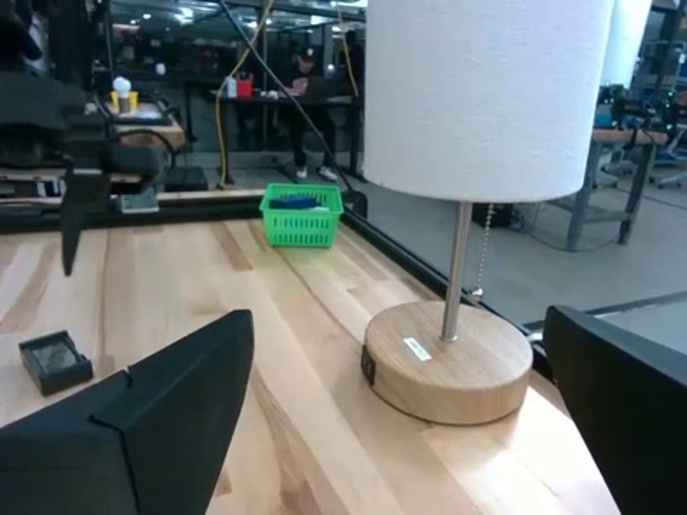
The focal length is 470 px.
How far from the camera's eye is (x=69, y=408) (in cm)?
6.5

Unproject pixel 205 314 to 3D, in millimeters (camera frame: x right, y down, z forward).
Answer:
(-138, 57, 474)

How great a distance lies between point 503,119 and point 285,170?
4463 mm

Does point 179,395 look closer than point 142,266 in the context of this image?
Yes

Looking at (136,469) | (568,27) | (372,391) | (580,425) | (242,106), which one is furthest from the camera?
(242,106)

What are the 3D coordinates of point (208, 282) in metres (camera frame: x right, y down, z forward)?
(-0.154, 0.029, 0.541)

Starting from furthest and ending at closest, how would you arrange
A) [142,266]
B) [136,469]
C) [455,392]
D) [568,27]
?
1. [142,266]
2. [455,392]
3. [568,27]
4. [136,469]

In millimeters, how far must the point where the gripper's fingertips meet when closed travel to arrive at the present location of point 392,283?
456

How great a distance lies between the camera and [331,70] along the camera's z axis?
4415mm

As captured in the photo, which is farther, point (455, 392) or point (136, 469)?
point (455, 392)

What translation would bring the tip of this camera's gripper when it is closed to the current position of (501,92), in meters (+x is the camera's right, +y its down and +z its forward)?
(0.071, -0.109, 0.142)

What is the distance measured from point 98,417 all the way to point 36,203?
783 mm

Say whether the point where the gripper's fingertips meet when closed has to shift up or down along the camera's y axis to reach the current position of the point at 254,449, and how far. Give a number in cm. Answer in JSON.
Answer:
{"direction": "down", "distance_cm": 10.9}

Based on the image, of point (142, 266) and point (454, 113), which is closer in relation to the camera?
point (454, 113)

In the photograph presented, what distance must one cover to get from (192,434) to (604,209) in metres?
3.98

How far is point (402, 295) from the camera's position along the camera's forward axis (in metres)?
0.54

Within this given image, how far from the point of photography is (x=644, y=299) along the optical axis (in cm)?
254.6

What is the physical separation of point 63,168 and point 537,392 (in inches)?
16.18

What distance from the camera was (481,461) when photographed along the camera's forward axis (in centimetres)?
30.8

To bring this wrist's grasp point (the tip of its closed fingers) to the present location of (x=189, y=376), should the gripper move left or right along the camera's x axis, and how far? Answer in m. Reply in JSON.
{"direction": "left", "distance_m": 0.040}

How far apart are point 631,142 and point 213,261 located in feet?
10.62

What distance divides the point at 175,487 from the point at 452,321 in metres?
0.33

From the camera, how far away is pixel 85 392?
6.9 cm

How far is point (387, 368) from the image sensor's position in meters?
0.35

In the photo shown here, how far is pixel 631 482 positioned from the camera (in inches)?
3.02

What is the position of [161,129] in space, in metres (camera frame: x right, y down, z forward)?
(-0.619, -0.436, 1.610)

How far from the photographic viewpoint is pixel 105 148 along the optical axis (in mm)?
358
